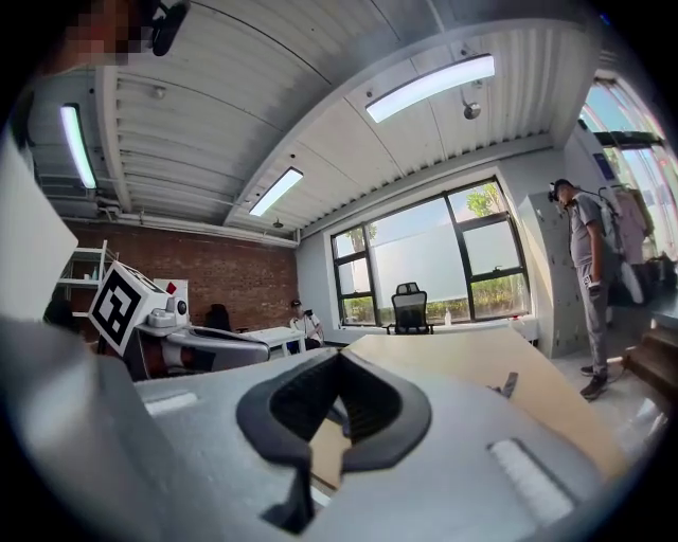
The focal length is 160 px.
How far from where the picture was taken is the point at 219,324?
7.473ft

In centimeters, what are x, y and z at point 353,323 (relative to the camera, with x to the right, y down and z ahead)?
(28.7, 116.7, 344.5)

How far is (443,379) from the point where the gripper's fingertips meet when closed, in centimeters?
56.9

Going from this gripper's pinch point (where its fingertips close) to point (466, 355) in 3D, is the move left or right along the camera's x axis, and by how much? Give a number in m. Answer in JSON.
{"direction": "right", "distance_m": 0.554}

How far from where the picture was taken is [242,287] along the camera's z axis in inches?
119.35

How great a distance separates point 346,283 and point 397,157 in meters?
2.62

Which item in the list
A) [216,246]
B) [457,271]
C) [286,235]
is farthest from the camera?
[286,235]

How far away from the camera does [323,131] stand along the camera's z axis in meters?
1.47

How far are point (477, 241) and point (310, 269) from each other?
343.5 cm

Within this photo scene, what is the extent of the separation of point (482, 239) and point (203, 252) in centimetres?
489.1

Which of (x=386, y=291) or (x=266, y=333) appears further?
(x=386, y=291)

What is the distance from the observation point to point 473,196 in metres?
2.03

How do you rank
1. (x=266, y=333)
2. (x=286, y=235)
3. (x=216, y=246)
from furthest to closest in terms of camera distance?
(x=286, y=235)
(x=216, y=246)
(x=266, y=333)

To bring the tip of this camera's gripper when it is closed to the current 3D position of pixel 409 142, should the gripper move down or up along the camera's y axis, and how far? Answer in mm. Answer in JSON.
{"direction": "up", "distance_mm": 1753}

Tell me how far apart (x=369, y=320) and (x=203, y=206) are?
3.89 metres

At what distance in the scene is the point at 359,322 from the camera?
3.34m

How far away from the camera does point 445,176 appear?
2.04 metres

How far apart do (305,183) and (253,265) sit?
2134 millimetres

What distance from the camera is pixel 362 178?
2.38 m

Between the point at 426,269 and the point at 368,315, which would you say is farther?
the point at 368,315

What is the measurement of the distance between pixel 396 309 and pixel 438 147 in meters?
2.45

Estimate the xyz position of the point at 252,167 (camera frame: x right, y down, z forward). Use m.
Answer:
(-1.196, -1.412, 1.788)

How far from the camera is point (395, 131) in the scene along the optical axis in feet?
4.94

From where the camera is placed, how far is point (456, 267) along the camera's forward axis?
2229mm

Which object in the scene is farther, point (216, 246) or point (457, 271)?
point (216, 246)

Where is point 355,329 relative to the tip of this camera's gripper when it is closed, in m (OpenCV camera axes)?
(0.305, 1.113, 2.941)

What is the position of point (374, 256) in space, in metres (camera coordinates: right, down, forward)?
(0.695, -0.294, 3.199)
